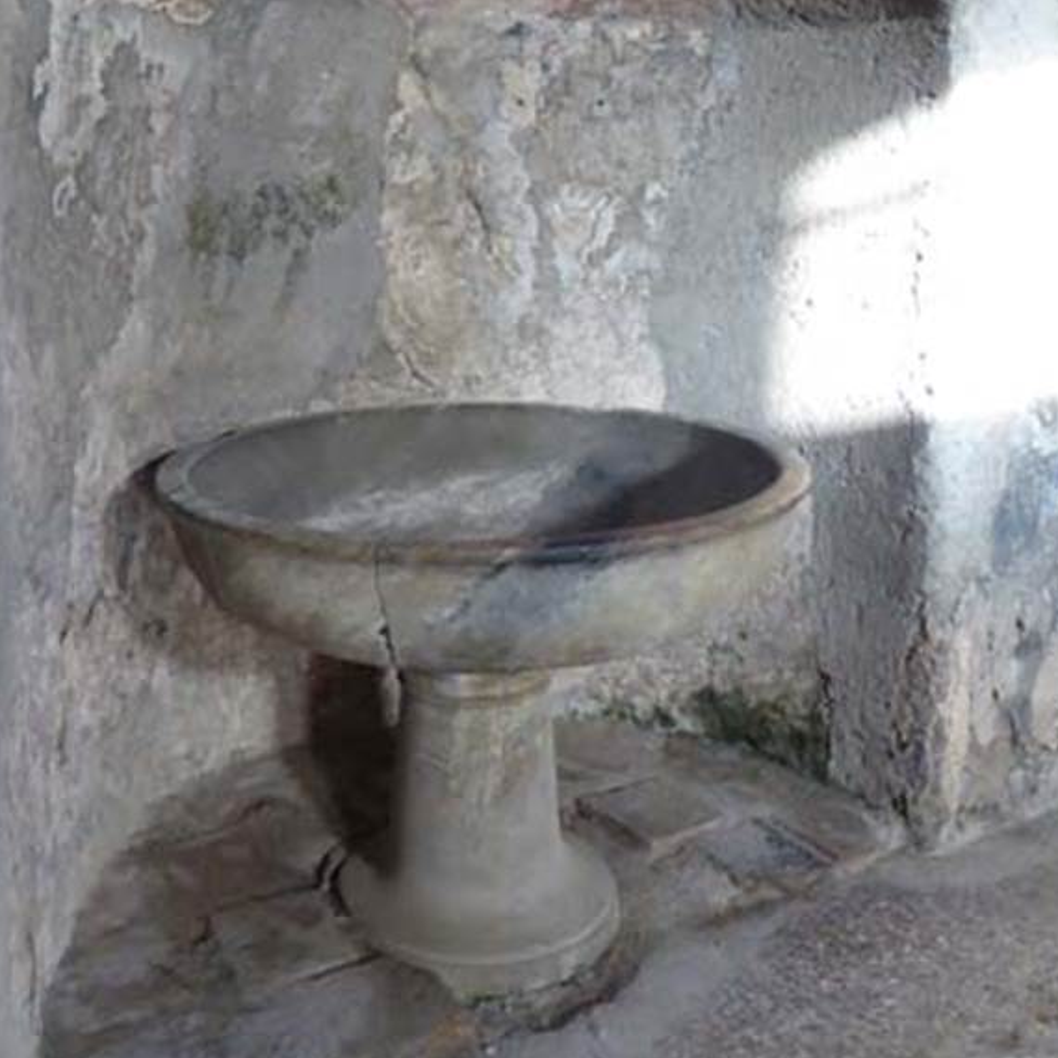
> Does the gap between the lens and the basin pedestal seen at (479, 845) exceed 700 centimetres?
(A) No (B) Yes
(A) No
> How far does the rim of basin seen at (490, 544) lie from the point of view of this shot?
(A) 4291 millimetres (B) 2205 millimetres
(B) 2205 millimetres
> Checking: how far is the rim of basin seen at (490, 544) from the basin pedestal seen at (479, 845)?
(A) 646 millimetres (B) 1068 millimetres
(A) 646 millimetres
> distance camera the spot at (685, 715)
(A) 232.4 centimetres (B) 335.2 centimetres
(B) 335.2 centimetres
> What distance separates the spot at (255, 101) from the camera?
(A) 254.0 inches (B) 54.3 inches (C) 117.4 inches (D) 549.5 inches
(C) 117.4 inches
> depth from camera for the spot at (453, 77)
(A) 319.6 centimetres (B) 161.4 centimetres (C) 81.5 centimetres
(A) 319.6 centimetres
